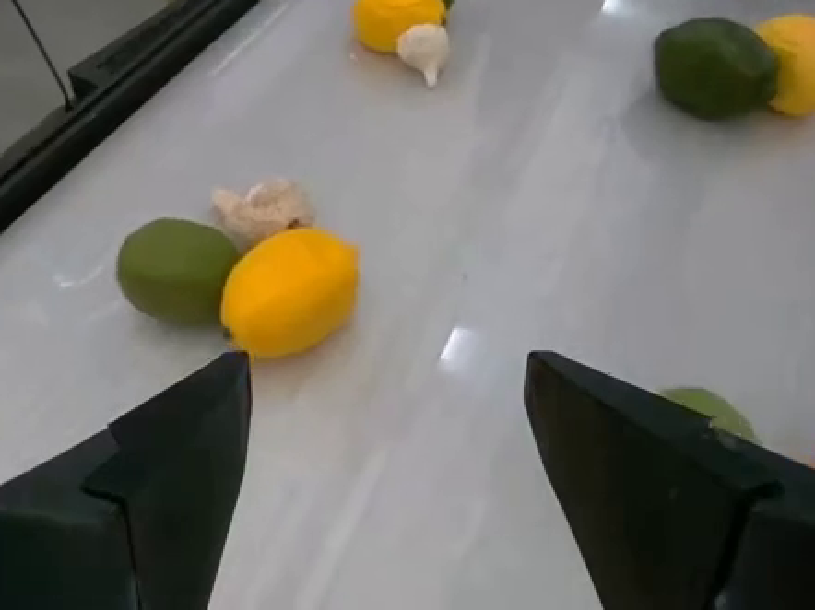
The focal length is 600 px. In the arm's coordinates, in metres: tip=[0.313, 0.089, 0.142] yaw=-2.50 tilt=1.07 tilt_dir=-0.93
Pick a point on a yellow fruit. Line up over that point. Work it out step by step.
Yellow fruit: at (294, 292)
Where the gripper would land: (368, 598)
Error right in the image ≈ -0.028 m
Error up in the image ≈ 0.108 m
Image right, in the arm's axes = (cos(yaw), sin(yaw)) = (cos(-2.50), sin(-2.50)) = (-0.801, -0.598)
Image up, in the arm's axes = (-sin(yaw), cos(yaw)) = (0.598, -0.801)
Move = error right × image right + error up × image up = -0.028 × (-0.801, -0.598) + 0.108 × (0.598, -0.801) = (0.087, -0.070) m
New position = tip + move = (0.313, 0.089) + (0.087, -0.070) = (0.400, 0.019) m
Distance to move = √(0.087² + (-0.070)²) = 0.112 m
Lined up before moving (within 0.02 m)? 0.112 ≥ 0.02, so no
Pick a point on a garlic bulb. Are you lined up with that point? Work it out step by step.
Garlic bulb: at (259, 209)
Where the gripper would land: (368, 598)
Error right in the image ≈ -0.047 m
Error up in the image ≈ 0.161 m
Image right, in the arm's axes = (cos(yaw), sin(yaw)) = (cos(-2.50), sin(-2.50)) = (-0.801, -0.598)
Image up, in the arm's axes = (-sin(yaw), cos(yaw)) = (0.598, -0.801)
Move = error right × image right + error up × image up = -0.047 × (-0.801, -0.598) + 0.161 × (0.598, -0.801) = (0.134, -0.101) m
New position = tip + move = (0.313, 0.089) + (0.134, -0.101) = (0.447, -0.012) m
Distance to move = √(0.134² + (-0.101)²) = 0.168 m
Lined up (within 0.02 m)? 0.168 ≥ 0.02, so no
